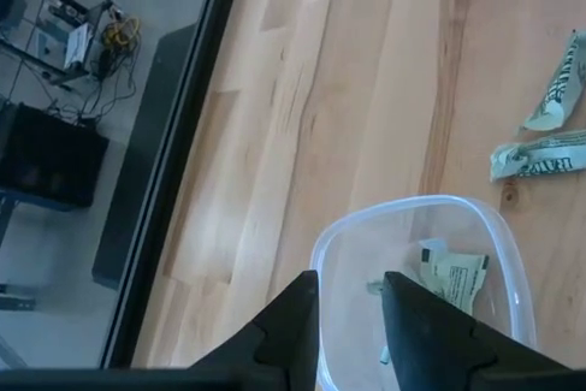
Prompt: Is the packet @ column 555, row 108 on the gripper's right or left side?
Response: Right

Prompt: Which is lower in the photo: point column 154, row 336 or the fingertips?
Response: Point column 154, row 336

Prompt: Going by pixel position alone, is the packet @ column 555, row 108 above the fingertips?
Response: Yes

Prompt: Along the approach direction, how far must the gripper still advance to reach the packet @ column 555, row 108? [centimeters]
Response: Approximately 8.5 cm

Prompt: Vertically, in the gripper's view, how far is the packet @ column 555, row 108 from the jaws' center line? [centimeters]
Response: Up 4.3 cm

